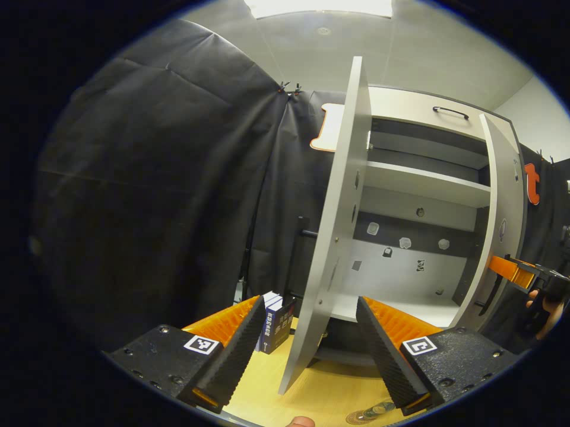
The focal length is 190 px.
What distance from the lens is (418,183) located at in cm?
43.9

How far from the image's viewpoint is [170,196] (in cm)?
45.5

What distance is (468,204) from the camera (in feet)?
1.420

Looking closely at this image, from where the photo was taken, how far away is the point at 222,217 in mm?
649

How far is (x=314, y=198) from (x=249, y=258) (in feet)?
1.319

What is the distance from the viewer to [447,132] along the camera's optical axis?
323mm

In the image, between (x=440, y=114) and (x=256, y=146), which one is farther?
(x=256, y=146)

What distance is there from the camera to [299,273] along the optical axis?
767mm

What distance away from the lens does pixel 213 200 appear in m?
0.596

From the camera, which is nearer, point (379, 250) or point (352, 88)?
point (352, 88)

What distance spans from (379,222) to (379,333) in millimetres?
609

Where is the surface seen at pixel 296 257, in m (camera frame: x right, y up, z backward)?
(0.045, -0.207, -0.771)

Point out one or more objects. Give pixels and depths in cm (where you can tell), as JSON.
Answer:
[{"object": "coaster", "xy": [358, 418]}, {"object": "grey cabinet", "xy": [426, 196], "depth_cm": 53.9}, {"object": "yellow wooden tabletop", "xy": [313, 385]}]

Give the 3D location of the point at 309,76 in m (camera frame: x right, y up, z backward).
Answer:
(0.144, 1.291, -1.165)

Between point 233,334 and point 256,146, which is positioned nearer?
point 233,334

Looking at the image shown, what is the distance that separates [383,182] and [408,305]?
1.560 ft

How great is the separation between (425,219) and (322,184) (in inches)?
16.93

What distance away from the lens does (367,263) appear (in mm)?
619
